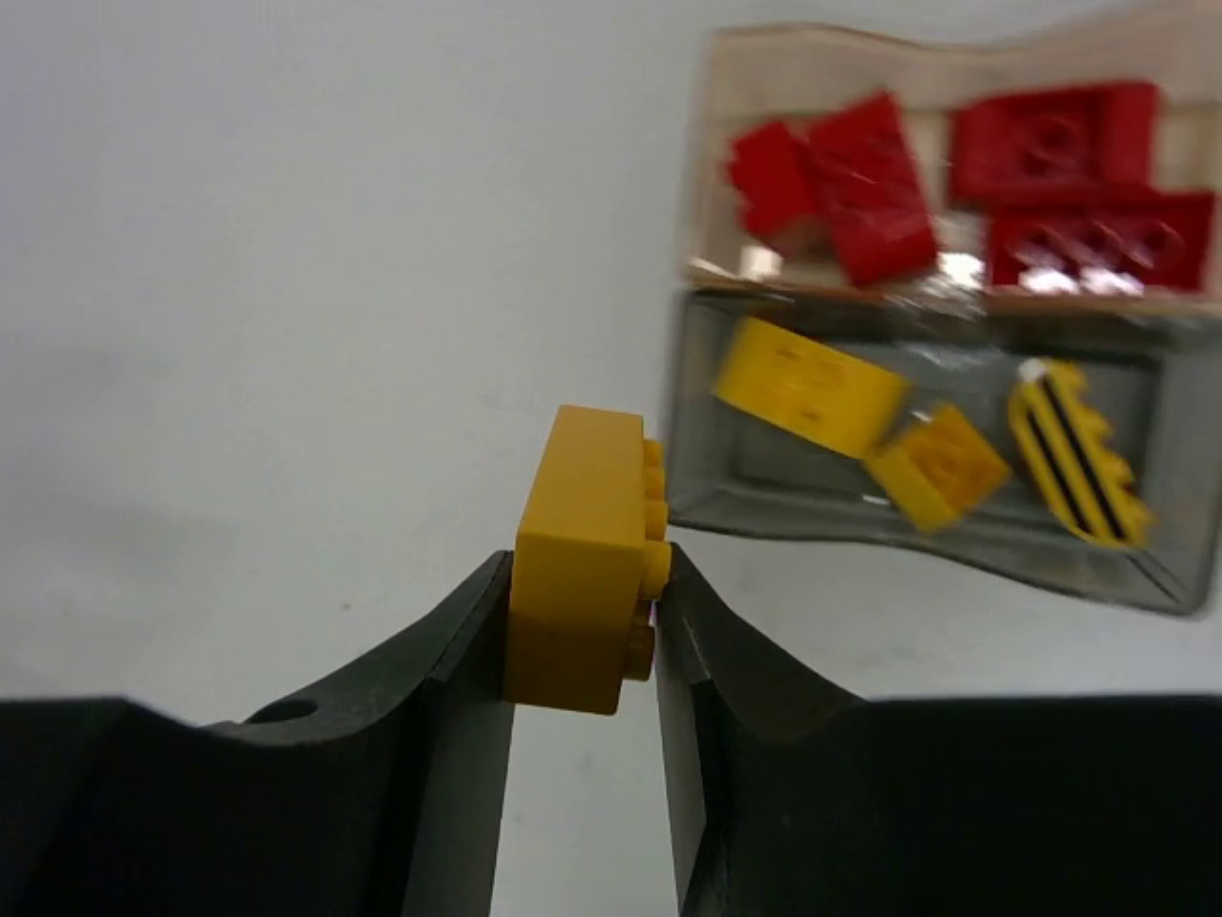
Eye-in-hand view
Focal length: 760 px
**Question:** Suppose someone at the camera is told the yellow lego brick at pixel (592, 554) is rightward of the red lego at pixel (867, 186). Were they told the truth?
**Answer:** No.

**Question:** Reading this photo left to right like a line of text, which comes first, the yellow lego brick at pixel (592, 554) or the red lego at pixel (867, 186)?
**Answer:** The yellow lego brick.

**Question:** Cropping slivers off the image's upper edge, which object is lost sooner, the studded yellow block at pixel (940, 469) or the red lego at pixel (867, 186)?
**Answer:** The red lego.

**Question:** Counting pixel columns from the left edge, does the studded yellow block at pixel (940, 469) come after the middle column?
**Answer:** Yes.

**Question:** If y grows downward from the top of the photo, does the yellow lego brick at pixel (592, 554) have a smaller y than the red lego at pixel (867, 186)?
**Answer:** No.

